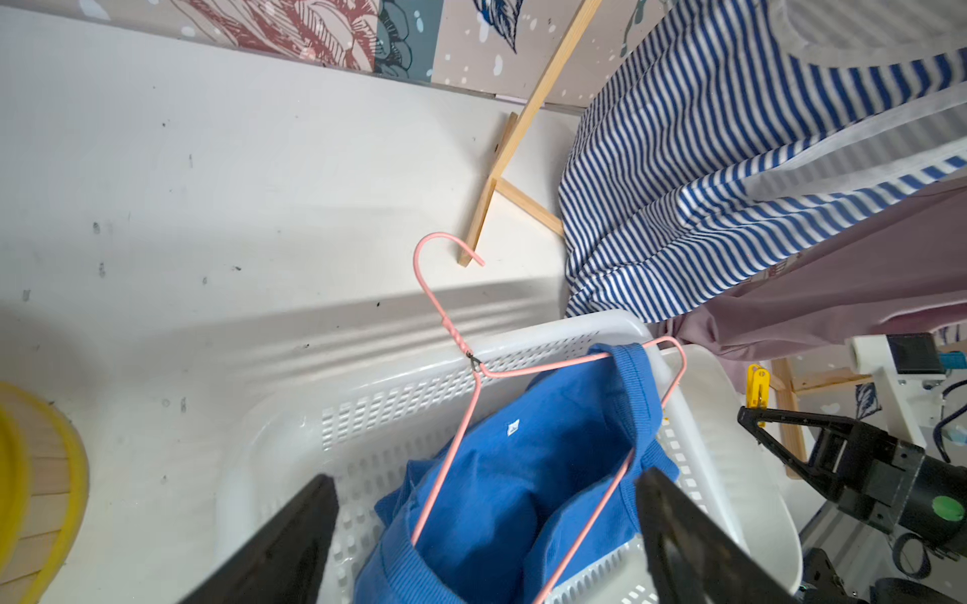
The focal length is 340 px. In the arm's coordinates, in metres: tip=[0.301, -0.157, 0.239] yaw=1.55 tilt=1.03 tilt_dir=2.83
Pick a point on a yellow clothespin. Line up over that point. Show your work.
Yellow clothespin: at (757, 382)
Going straight down, the gripper lands at: (361, 490)
Error right in the image ≈ 0.334 m
Error up in the image ≈ 0.083 m
Image right, in the arm's axes = (cos(yaw), sin(yaw)) = (cos(1.55), sin(1.55)) = (0.021, 1.000)
Image up, in the arm's axes = (-sin(yaw), cos(yaw)) = (-1.000, 0.021)
Move = error right · image right + error up · image up = 0.334 · (0.021, 1.000) + 0.083 · (-1.000, 0.021) = (-0.076, 0.336) m
Goal = tip + move = (0.301, -0.157) + (-0.076, 0.336) = (0.225, 0.179) m
Distance to move = √((-0.076)² + 0.336²) = 0.344 m
Lined up to begin with (within 0.02 m)? 0.344 ≥ 0.02, so no
